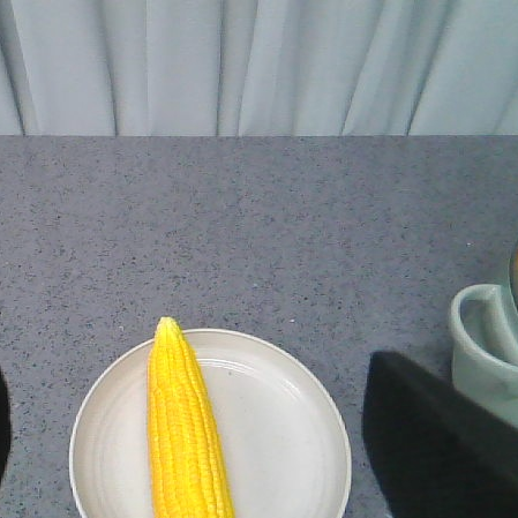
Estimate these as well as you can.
Please tell me how far I should go up or down in the tool frame to center on the white plate at pixel 279,421.
(1) down 20.8 centimeters (2) up 20.8 centimeters
Answer: 1
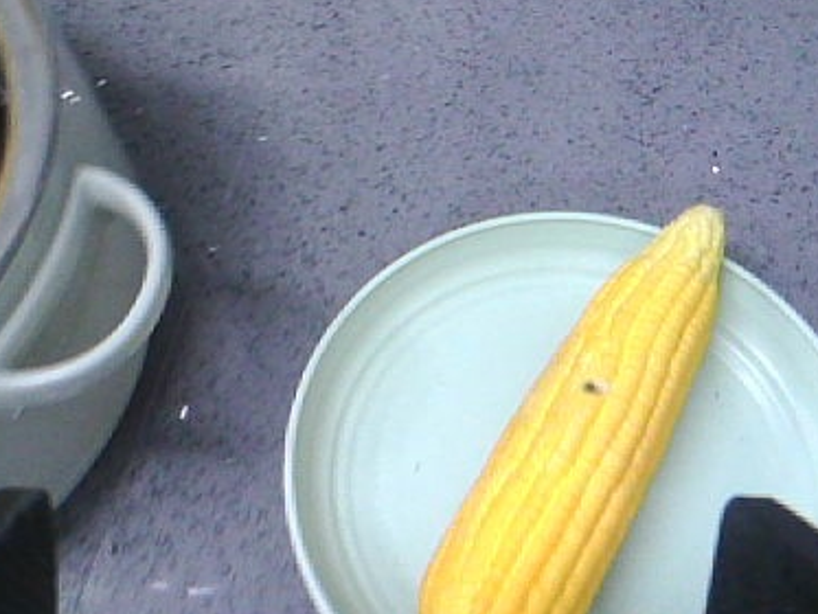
Please tell me how far I should go up or down in the tool frame to center on the brighter cob at pixel 512,582.
(1) down 12.3 centimeters (2) up 12.3 centimeters
Answer: 1
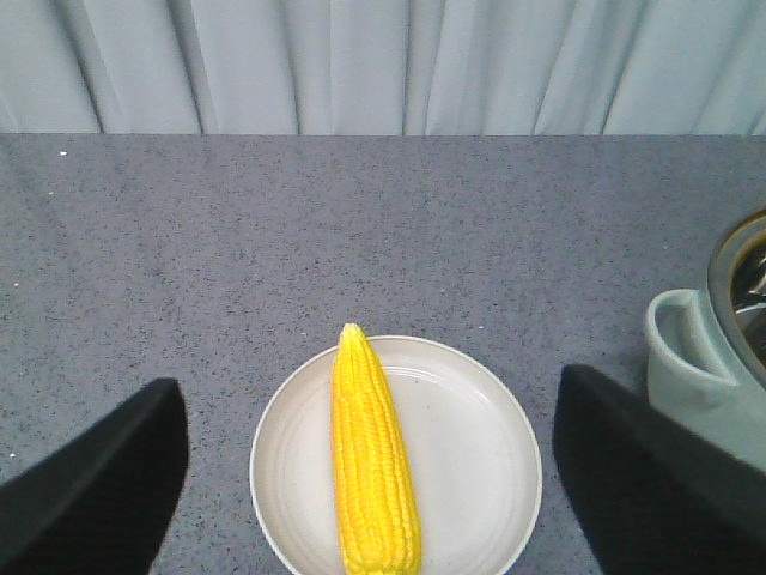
Please tell me how far I should go up or down in the tool frame to center on the white plate at pixel 467,430.
(1) up 20.4 centimeters (2) down 20.4 centimeters
Answer: 2
